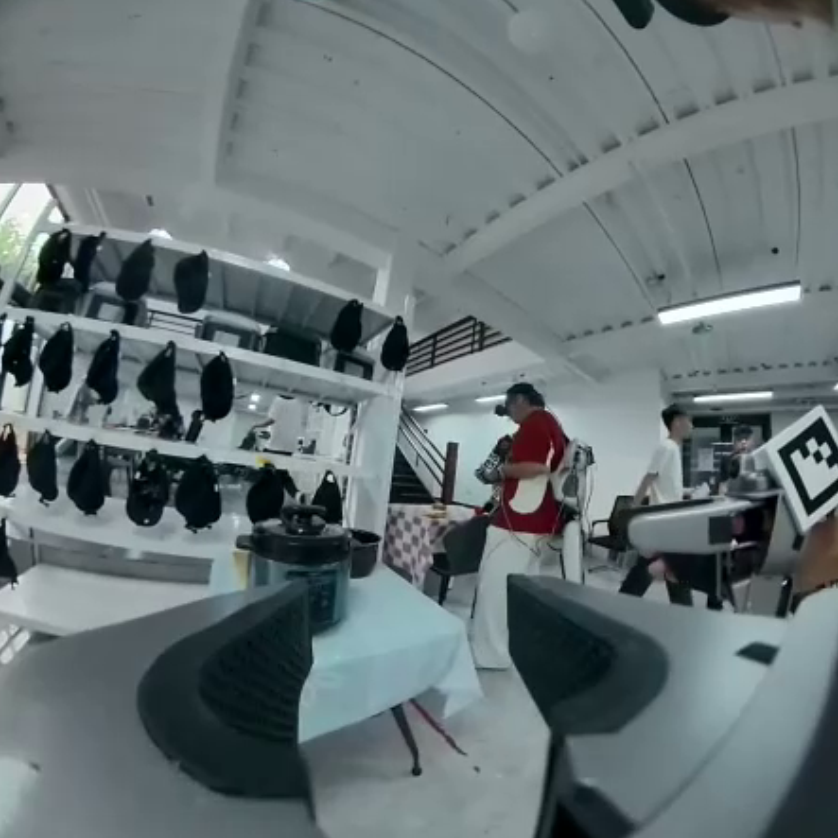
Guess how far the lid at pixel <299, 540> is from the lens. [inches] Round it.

23 in

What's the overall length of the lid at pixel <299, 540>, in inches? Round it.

9 in

